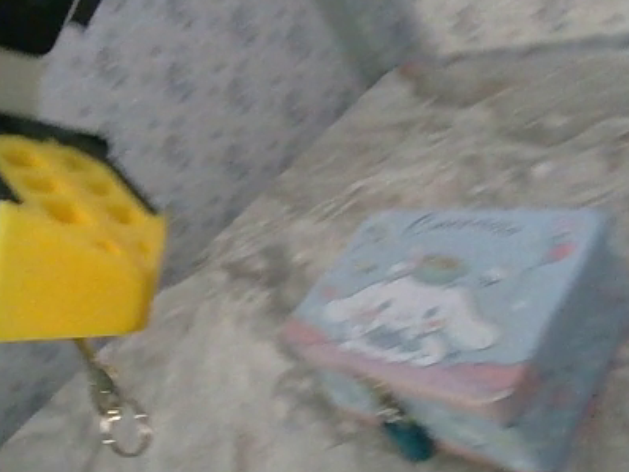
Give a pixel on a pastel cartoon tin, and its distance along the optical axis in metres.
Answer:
(461, 320), 0.329 metres

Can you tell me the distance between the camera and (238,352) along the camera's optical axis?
556 mm

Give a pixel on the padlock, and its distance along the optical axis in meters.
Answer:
[406, 439], 0.359 meters

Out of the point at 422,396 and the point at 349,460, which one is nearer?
the point at 422,396

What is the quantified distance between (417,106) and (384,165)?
0.110m

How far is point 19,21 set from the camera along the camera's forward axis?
173mm

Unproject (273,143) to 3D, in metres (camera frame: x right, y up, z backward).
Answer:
(-0.059, 0.128, -0.873)

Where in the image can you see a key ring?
(122, 420)

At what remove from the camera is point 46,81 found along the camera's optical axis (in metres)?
0.704

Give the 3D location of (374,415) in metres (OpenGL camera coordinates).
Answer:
(0.038, -0.115, -0.392)

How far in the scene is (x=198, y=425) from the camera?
0.506 m

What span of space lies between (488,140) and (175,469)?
1.342ft

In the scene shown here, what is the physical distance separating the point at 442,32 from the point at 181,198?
0.387 meters

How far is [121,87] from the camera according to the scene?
751mm

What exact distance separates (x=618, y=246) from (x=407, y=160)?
0.895ft

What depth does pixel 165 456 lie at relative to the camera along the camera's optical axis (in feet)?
1.627

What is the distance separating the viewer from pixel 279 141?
87.8 centimetres

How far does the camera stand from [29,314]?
0.450 ft

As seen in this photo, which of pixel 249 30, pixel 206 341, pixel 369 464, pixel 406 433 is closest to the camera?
pixel 406 433

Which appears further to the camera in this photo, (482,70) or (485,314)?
(482,70)
